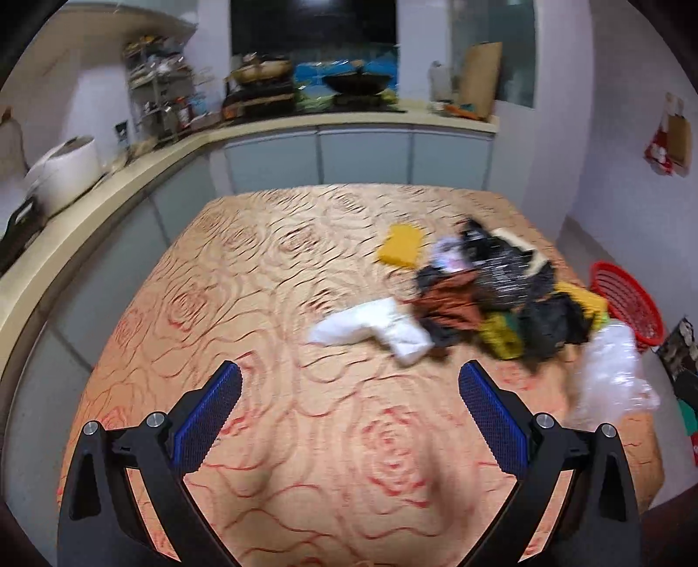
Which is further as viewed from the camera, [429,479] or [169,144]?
[169,144]

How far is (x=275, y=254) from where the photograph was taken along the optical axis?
0.35m

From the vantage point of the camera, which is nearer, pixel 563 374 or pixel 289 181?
pixel 563 374

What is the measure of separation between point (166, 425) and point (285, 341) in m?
0.18

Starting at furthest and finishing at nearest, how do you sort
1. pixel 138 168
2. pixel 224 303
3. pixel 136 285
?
pixel 138 168 → pixel 136 285 → pixel 224 303

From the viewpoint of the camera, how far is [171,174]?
1.984ft

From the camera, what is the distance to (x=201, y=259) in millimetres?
348

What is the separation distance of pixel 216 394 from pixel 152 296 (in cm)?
30.3

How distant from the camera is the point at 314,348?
0.24 meters

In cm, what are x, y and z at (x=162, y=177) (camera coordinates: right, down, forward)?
(-51.0, -30.7, 55.9)

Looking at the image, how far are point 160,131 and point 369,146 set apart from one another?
92.0 cm

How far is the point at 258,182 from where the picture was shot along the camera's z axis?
96.8cm

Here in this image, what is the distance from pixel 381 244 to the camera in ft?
1.17

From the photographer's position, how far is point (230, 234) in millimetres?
394

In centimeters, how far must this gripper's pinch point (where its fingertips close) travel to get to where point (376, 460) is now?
9.3

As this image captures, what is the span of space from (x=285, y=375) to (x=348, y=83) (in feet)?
3.70

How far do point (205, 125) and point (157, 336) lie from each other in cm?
117.3

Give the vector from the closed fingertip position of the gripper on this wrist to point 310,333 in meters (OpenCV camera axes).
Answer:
(-0.036, 0.006, 0.119)

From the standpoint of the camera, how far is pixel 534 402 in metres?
0.18

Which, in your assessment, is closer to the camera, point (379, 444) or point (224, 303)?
point (379, 444)

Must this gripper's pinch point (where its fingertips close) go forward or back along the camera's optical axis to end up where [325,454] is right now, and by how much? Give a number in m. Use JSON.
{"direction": "forward", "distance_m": 0.036}

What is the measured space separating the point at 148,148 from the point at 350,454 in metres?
1.21

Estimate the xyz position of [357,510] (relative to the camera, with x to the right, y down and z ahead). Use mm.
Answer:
(6, 146, 134)

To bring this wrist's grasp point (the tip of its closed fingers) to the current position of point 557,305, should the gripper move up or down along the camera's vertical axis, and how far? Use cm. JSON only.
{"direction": "up", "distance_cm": 2.1}

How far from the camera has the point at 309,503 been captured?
0.452 ft

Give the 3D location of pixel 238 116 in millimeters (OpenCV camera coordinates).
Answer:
(-565, -892, 1092)

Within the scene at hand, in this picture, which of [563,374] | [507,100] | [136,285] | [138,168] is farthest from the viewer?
[507,100]
